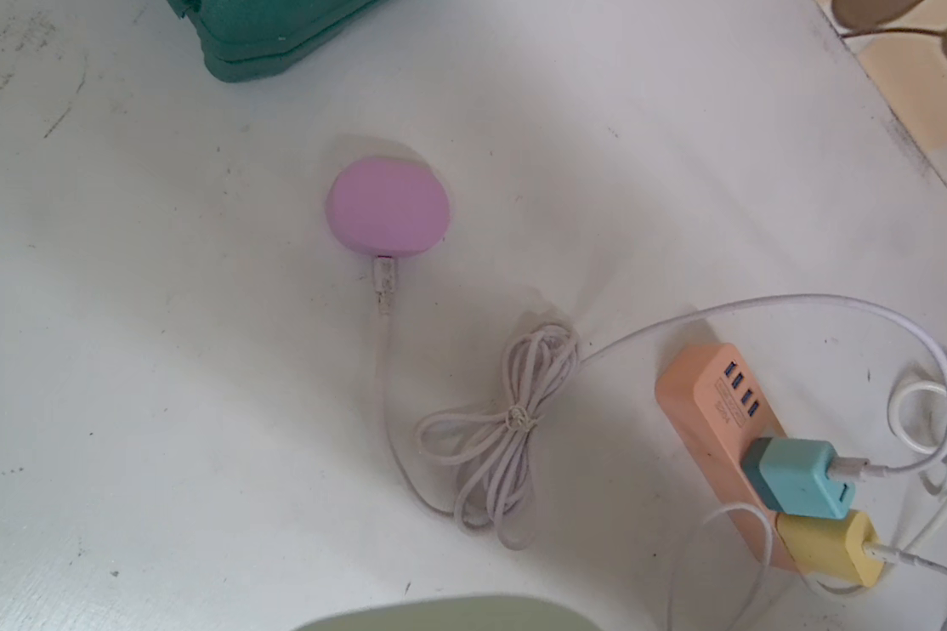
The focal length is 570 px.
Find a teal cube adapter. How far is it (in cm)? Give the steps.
Position in the image: (783, 464)
Opposite edges: (794, 515), (802, 439)
Span in the image = sqrt((802 - 794)^2 + (515 - 439)^2) = 76 px
Physical span: about 4.4 cm
Distance = focal length * physical span / span in the image = 570 * 4.4 / 76 = 33.0 cm
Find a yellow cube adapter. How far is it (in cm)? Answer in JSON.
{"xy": [823, 542], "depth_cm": 34.0}
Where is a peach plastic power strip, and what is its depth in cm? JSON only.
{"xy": [709, 397], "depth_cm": 34.8}
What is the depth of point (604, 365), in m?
0.353
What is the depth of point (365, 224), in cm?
26.7
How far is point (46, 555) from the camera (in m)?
0.227
